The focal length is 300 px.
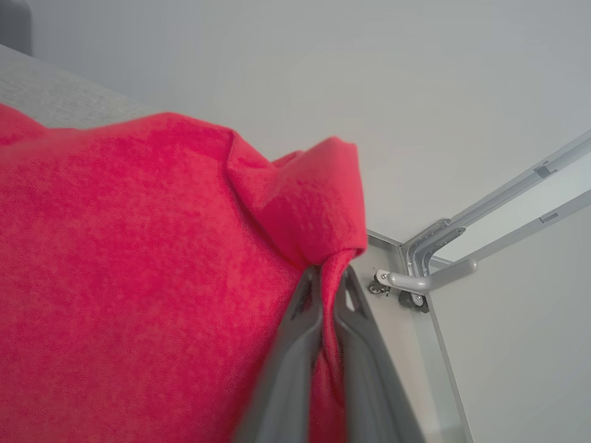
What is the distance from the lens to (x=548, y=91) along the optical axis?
52.3cm

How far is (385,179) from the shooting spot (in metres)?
0.71

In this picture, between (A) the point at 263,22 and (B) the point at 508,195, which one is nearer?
(A) the point at 263,22

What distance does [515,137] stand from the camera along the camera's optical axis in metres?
0.61

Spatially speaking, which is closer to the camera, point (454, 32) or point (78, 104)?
point (78, 104)

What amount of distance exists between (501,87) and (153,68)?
24.14 inches

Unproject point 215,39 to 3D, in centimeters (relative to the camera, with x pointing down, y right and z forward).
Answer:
(-28.4, -12.3, 47.9)

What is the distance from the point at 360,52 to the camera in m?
0.48

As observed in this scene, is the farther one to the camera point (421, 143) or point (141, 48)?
point (421, 143)

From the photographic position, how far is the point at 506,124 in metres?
0.58

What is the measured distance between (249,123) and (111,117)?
363 millimetres

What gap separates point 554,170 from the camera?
0.57 m

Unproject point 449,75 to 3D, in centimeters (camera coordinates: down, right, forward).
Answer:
(-25.8, 27.2, 50.8)

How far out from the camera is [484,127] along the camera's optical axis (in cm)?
59.0

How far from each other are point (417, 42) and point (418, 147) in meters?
0.22

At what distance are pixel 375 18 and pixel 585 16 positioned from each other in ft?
1.12

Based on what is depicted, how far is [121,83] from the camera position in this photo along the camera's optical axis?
1.774 feet
